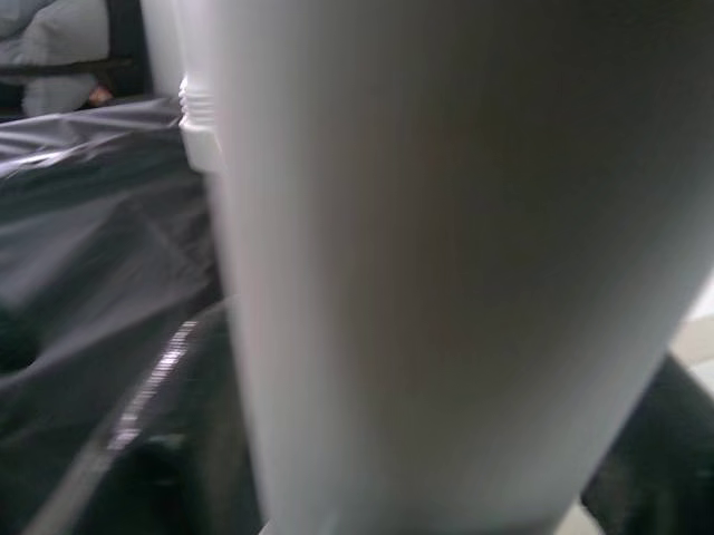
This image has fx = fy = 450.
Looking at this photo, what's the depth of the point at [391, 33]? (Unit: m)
0.042 meters from the camera.
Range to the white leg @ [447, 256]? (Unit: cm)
5.0 centimeters.
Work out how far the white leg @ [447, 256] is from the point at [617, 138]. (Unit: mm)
20 millimeters or so.
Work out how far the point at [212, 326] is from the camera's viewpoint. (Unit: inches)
It's about 2.9 inches away.
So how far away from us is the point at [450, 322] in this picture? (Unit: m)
Estimated at 0.054 meters.
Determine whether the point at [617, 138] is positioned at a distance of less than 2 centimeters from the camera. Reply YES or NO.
NO
